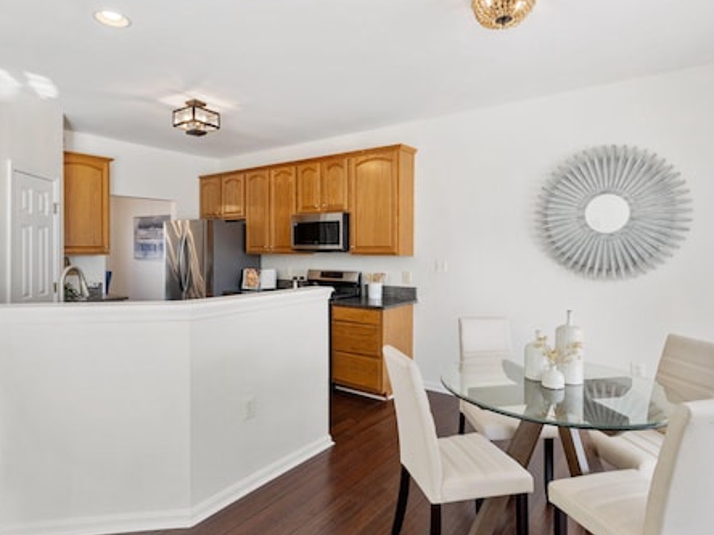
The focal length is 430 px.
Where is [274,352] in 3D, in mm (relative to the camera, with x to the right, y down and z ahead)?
(-505, 517, 2631)

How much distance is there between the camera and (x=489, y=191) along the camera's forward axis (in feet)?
12.4

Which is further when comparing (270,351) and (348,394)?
(348,394)

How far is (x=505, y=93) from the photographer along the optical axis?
339cm

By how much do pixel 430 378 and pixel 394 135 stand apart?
8.06 feet

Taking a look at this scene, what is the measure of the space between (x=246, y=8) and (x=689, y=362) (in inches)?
117

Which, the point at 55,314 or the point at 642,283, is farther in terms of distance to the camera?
the point at 642,283

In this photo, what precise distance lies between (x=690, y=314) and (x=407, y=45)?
2.65m

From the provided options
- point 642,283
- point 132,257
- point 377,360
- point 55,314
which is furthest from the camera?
point 132,257

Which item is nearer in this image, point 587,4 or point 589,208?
point 587,4

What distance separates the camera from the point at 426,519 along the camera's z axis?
222cm

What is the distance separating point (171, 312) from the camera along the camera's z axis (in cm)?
211

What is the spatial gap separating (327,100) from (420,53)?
1.08 meters

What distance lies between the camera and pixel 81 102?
3579mm

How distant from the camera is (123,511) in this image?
7.04ft

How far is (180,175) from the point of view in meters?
5.54

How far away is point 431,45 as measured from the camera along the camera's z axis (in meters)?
2.54

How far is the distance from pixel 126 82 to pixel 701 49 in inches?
154

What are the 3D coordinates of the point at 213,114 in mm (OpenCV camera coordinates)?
(-1153, -1230, 3397)

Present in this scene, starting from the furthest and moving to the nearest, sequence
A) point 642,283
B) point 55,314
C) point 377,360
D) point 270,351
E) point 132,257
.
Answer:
point 132,257 → point 377,360 → point 642,283 → point 270,351 → point 55,314

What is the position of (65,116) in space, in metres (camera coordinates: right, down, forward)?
(-2.73, -1.42, 3.97)

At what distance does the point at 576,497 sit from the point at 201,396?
1749 mm

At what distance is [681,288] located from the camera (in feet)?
9.76
